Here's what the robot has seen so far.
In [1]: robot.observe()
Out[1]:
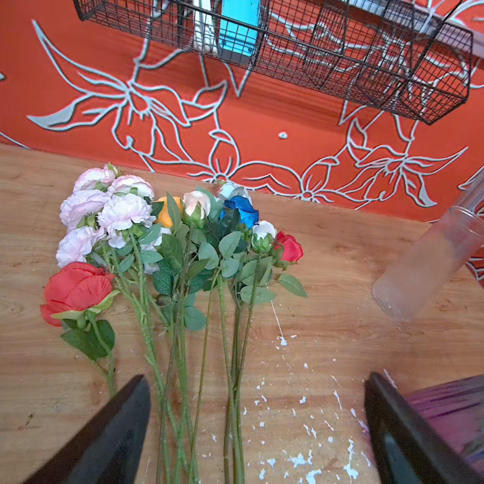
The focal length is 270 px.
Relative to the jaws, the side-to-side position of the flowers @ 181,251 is 104 mm to the left.
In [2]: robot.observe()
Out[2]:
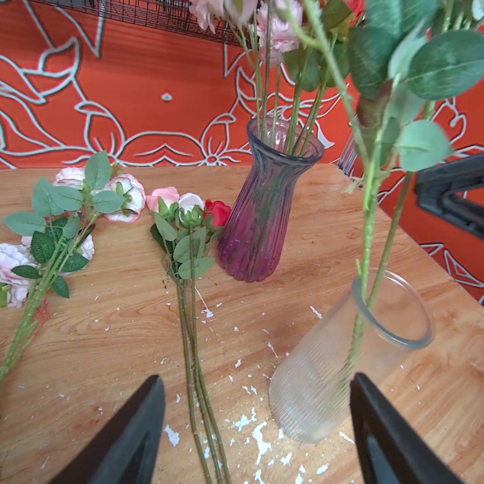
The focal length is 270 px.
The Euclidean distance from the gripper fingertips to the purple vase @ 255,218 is 289 mm.
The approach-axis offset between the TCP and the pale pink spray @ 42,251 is 229 mm.
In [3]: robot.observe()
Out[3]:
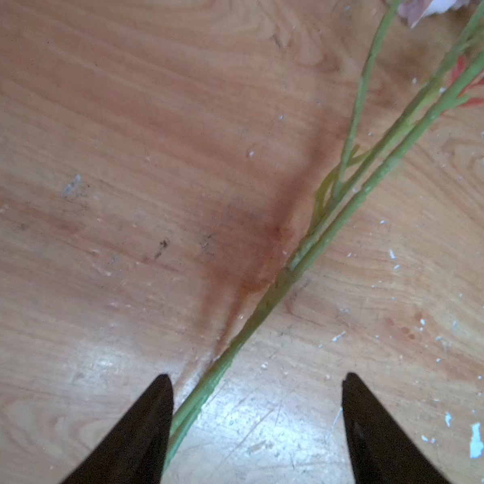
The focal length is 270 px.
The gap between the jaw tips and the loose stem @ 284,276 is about 61 mm.
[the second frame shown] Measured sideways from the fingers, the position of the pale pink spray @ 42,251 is 258 mm to the left.
